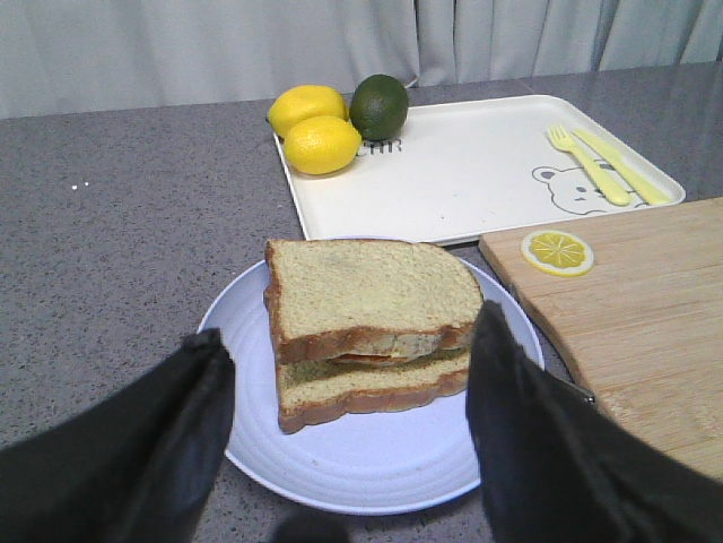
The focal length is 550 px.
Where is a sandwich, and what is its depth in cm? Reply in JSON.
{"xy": [373, 317], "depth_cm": 33.6}
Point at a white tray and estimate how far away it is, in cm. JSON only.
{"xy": [470, 169], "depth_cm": 59.8}
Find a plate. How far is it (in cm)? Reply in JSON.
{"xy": [408, 460], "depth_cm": 32.9}
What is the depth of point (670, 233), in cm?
48.3
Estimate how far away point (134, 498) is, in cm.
7.4
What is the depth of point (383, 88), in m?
0.612
